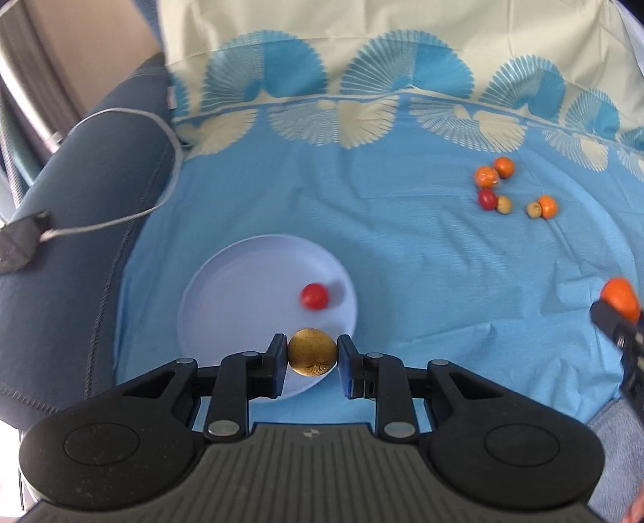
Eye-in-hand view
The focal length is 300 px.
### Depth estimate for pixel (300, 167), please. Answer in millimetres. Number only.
447

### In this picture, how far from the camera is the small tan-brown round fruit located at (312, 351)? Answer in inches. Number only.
5.0

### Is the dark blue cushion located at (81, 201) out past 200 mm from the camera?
yes

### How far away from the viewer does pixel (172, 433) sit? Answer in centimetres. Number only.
5.6

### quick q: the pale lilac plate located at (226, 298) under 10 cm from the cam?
no

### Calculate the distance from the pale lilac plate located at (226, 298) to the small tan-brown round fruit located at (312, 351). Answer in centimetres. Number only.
23.8

